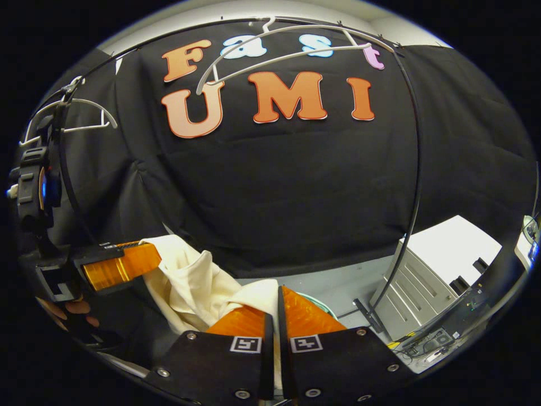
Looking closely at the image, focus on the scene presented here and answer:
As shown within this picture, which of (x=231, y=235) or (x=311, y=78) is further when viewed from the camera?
(x=231, y=235)

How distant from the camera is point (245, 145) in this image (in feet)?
2.577

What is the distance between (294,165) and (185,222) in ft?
2.212

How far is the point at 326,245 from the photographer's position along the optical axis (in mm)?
1049

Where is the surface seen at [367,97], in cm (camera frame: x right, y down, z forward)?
(54.6, -68.6, 74.5)

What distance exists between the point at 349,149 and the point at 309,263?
32.72 inches

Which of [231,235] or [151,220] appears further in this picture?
[231,235]

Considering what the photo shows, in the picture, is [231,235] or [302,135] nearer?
[302,135]

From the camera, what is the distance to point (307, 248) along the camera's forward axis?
1047 millimetres

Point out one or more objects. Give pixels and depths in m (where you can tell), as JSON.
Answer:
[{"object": "garment", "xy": [190, 282]}, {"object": "bare white hanger", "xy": [275, 53]}, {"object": "white cabinet", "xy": [444, 254]}, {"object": "black rail post", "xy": [417, 186], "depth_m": 0.423}, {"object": "grey floor", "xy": [337, 285], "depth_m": 0.976}]

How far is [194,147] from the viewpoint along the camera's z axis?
76.9cm

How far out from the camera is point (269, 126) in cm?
76.4

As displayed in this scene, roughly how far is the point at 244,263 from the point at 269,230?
35.8 centimetres

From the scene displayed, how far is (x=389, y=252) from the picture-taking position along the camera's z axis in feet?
3.630

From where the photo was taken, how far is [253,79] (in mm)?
653

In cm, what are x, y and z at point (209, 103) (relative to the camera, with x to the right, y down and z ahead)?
(-28.4, -52.8, 68.6)

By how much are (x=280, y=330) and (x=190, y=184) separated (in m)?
0.889

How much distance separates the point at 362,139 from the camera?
0.825m
